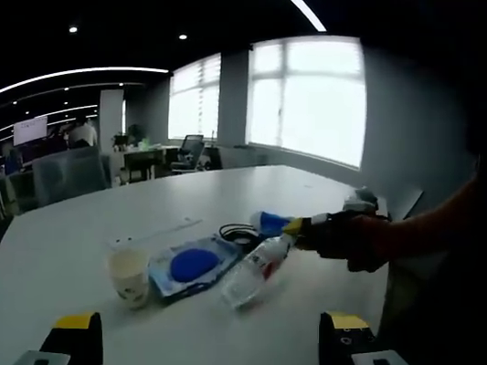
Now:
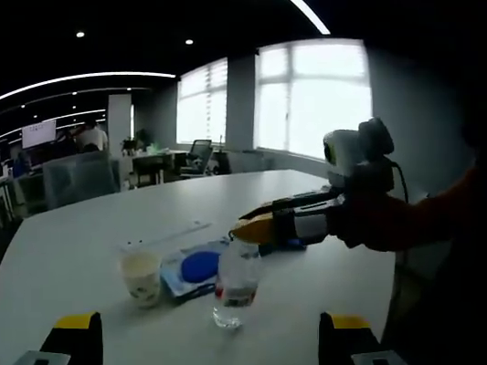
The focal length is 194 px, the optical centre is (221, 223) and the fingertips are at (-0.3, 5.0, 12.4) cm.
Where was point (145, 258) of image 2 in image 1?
[134, 257]
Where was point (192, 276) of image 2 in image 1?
[181, 276]
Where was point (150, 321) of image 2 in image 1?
[138, 322]
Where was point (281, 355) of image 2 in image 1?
[278, 354]
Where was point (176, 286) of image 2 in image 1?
[165, 285]
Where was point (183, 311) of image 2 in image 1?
[173, 311]
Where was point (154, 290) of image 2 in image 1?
[143, 290]
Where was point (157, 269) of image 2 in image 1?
[145, 268]
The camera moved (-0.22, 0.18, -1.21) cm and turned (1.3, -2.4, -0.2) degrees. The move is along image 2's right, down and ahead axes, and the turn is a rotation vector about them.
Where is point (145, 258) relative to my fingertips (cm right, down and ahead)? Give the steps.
Match in image 1: (134, 257)
Lens distortion: small
Without the rotation = (134, 257) rotated by (-1.3, 2.4, 0.2) degrees = (143, 261)
Parallax in y = 261 - 258 = 3 px, too small to triangulate
Depth by eye: about 32.0 cm
Right of the camera: about -13.2 cm
Down from the camera: about 6.1 cm
Offset = (right, down, depth) - fingertips = (-13.2, 6.1, 32.0) - (-0.3, 5.0, 12.4) = (-12.9, 1.1, 19.6) cm
Between the fingers? no
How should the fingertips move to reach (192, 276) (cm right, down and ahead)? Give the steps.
Match in image 1: (181, 276)
Lens distortion: small
Without the rotation = (181, 276) rotated by (-1.3, 2.4, 0.2) degrees = (189, 280)
Parallax in y = 280 - 276 = 4 px, too small to triangulate
Depth by eye: about 37.7 cm
Right of the camera: about -5.8 cm
Down from the camera: about 10.7 cm
Offset = (right, down, depth) - fingertips = (-5.8, 10.7, 37.7) - (-0.3, 5.0, 12.4) = (-5.5, 5.7, 25.3) cm
Between the fingers? no
